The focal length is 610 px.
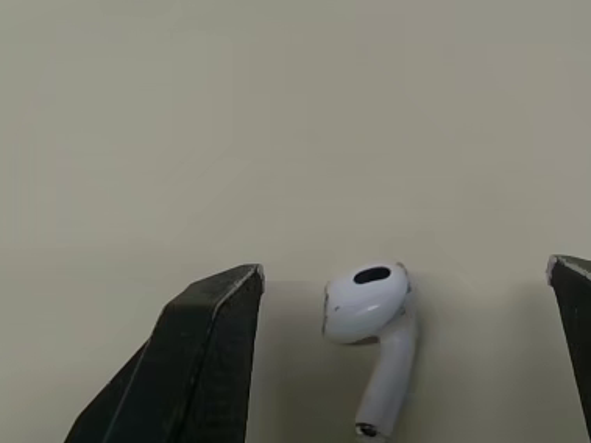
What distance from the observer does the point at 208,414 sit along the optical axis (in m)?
0.070

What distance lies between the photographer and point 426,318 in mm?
108

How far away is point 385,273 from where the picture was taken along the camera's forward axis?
0.342 feet

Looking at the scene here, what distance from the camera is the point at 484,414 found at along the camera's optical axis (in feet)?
0.324

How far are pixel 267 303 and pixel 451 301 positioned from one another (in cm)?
3.4

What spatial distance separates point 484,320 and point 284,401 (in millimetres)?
38

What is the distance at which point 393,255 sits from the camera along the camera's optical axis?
0.115 metres

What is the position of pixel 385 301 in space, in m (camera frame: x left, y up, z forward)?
(-0.015, -0.013, 0.101)

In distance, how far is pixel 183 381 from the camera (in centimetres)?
6.7

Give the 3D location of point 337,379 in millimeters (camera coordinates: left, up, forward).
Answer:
(-7, -27, 103)

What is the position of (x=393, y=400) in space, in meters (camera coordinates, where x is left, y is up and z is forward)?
(-0.016, -0.028, 0.095)

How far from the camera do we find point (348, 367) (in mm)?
104

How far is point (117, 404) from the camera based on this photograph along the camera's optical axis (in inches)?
2.61

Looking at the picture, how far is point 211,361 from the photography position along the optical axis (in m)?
0.072
